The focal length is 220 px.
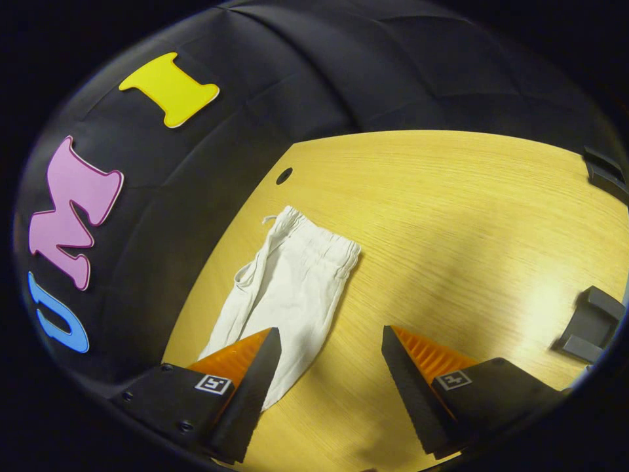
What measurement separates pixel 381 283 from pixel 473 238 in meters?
0.10

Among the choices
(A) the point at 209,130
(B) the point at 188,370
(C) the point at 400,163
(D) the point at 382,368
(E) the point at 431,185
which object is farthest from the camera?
(A) the point at 209,130

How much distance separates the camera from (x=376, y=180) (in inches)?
10.28

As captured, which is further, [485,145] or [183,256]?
[183,256]

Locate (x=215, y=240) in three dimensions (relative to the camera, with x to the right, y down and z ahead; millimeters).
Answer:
(-267, 12, 523)

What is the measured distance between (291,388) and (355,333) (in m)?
0.11

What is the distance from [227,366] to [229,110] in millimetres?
536

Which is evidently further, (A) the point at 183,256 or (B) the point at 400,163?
(A) the point at 183,256

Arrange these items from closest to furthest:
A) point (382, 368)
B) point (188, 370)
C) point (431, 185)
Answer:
point (188, 370)
point (382, 368)
point (431, 185)

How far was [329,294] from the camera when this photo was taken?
0.20 metres

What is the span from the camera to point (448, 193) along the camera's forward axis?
180 millimetres

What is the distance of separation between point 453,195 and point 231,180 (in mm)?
481

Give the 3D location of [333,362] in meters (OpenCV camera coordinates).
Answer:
(0.017, 0.144, 0.174)

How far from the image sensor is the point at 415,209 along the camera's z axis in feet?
0.66

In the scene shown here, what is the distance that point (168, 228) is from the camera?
0.41 meters

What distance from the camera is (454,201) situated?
172 mm

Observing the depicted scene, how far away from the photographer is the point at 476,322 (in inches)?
4.42

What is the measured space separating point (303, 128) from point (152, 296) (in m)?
0.68

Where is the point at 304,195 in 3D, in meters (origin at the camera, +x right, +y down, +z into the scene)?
(-0.018, -0.082, 0.361)

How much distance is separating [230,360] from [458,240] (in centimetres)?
20.1

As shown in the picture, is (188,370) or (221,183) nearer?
(188,370)

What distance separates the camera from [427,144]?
0.742 ft

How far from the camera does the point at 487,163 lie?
0.521ft
